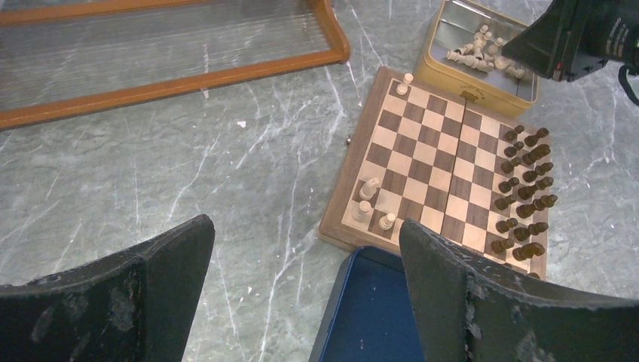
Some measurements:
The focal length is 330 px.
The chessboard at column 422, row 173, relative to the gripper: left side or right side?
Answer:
right
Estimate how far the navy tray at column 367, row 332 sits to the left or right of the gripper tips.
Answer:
right: 6.1 centimeters
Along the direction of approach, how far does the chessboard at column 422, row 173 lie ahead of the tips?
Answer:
20.6 centimeters
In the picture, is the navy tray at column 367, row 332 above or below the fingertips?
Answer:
below
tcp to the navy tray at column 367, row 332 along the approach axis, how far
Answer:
2.0 centimeters
